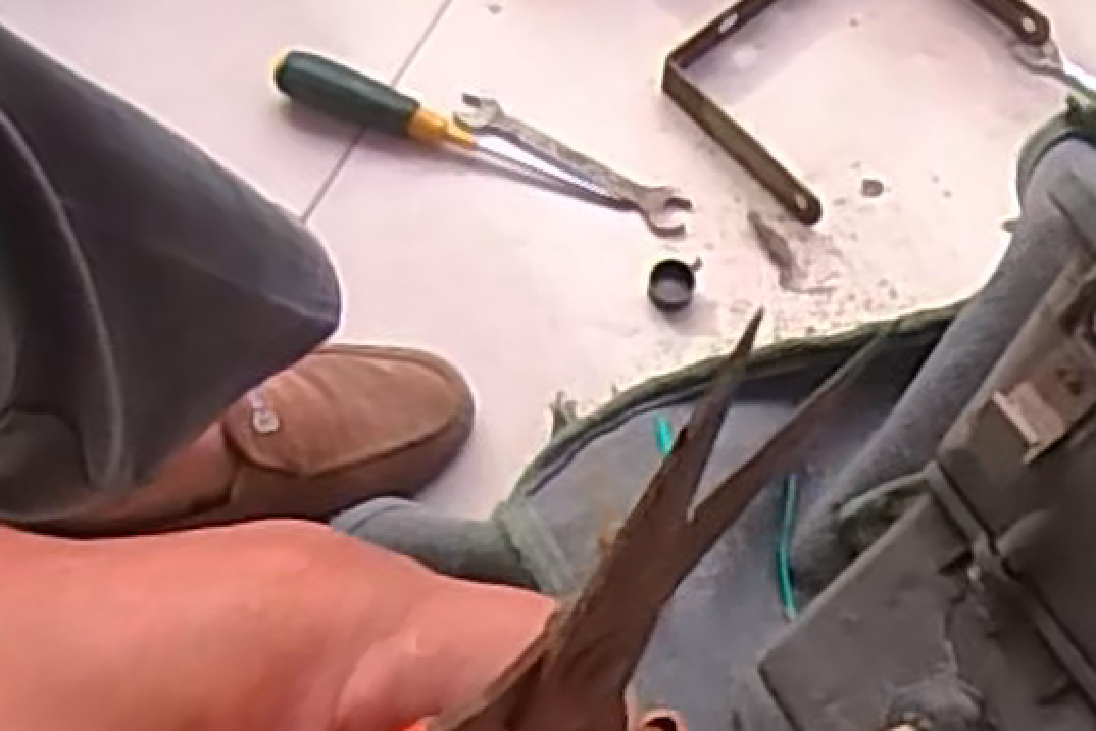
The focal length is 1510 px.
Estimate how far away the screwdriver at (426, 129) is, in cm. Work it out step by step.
Edge pixels: (275, 67), (616, 205)
Physical size across the view ~ 23.2 cm
Size in the image = sqrt((616 - 275)**2 + (205 - 67)**2) = 368 px
Distance = focal length * physical size / size in the image = 1510 * 23.2 / 368 = 95.2 cm
